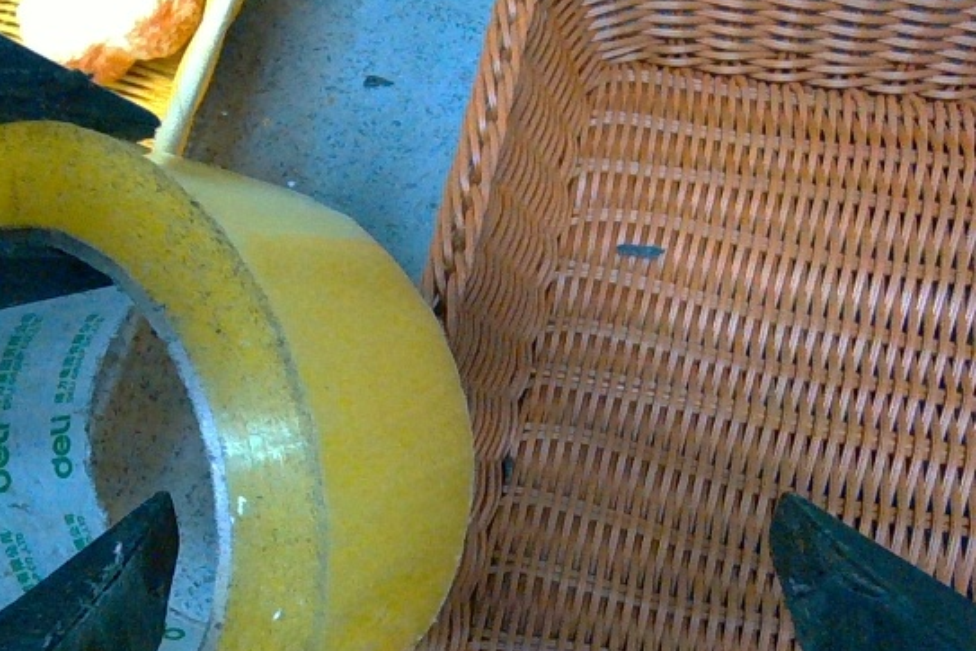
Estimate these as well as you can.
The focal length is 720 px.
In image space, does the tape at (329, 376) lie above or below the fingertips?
Above.
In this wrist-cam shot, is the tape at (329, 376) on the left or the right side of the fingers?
Left.
